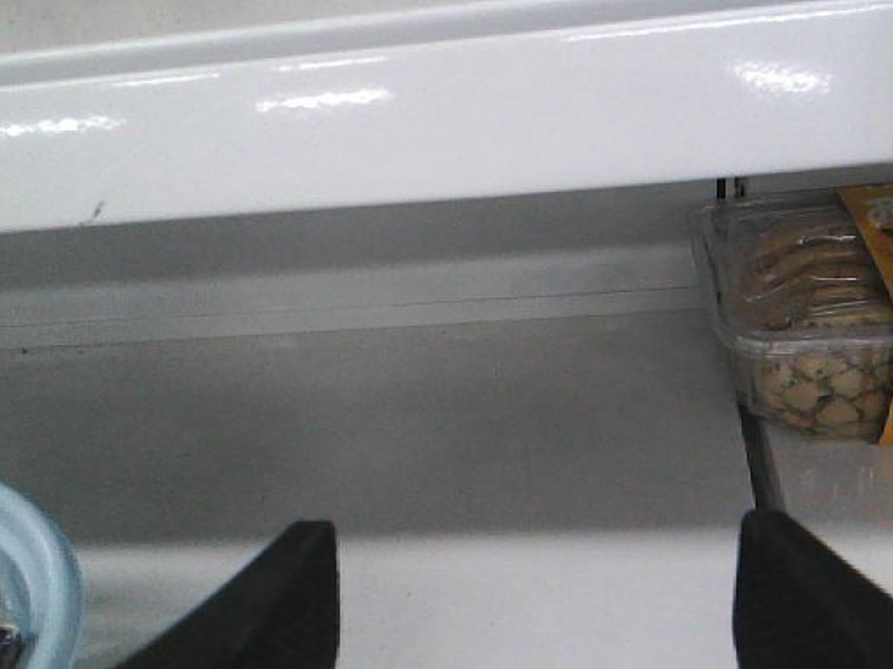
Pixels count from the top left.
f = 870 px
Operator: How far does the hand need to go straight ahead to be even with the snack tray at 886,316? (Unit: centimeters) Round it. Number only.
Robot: 29
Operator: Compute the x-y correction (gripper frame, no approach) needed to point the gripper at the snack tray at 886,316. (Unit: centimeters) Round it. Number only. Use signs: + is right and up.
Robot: [17, -6]
